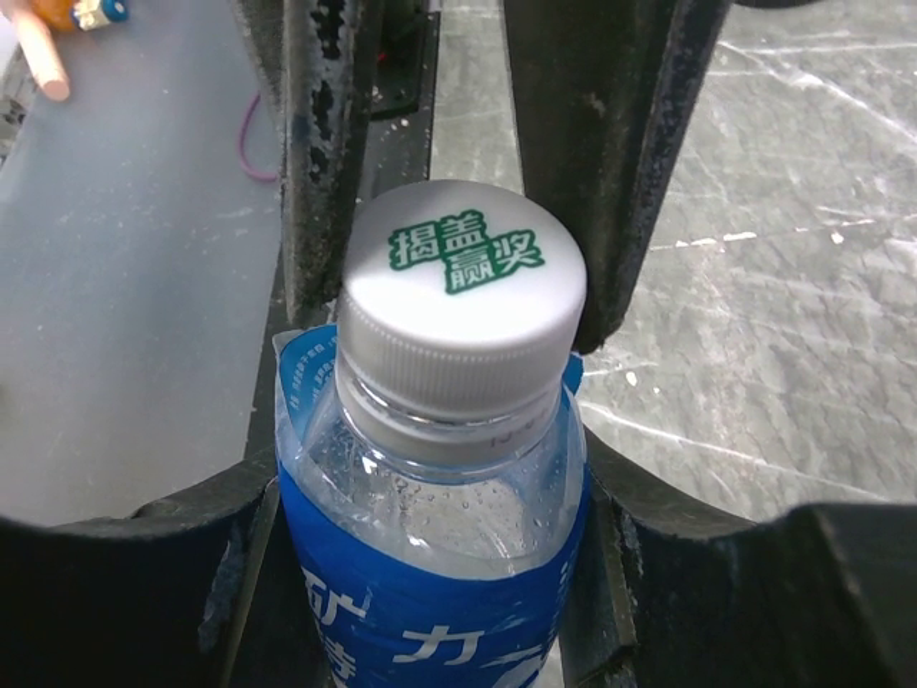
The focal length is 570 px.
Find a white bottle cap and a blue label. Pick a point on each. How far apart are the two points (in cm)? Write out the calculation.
White bottle cap: pixel (460, 304), depth ≈ 6.0 cm
Blue label: pixel (399, 624), depth ≈ 7.7 cm
Difference in the image plane ≈ 4.4 cm
Depth difference = 7.7 − 6.0 = 1.7 cm
Total distance = √(difference in the image plane² + depth difference²) = √(4.4² + 1.7²) = 4.7 cm
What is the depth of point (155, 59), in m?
0.603
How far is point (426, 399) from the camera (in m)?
0.062
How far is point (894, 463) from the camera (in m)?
0.269
